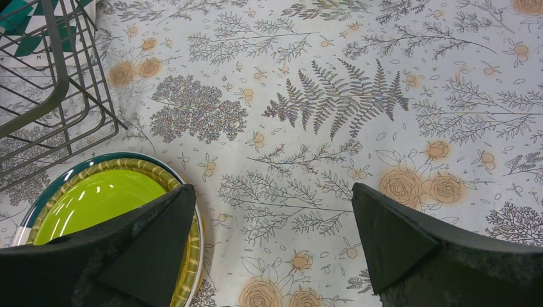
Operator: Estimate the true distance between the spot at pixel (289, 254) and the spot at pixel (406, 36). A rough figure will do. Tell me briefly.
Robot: Estimated: 274 mm.
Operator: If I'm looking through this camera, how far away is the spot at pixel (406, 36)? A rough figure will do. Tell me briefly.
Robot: Roughly 316 mm.
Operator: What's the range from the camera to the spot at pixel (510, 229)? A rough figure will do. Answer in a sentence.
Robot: Its depth is about 244 mm.
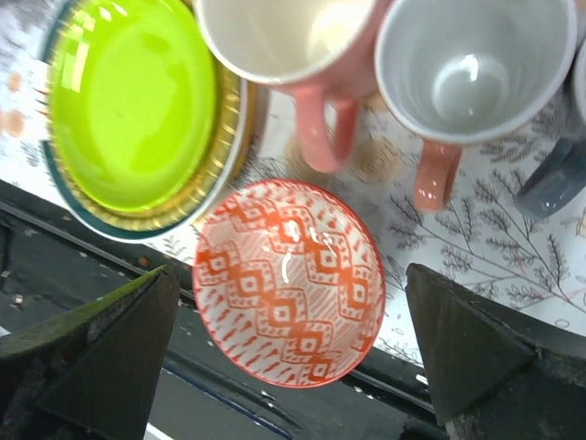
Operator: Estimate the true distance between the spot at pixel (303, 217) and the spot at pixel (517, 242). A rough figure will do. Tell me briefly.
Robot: Estimated: 125 mm.
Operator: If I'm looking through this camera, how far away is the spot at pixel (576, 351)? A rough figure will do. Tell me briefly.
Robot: Roughly 66 mm.
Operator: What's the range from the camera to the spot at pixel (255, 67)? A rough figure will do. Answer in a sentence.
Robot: Its depth is about 182 mm.
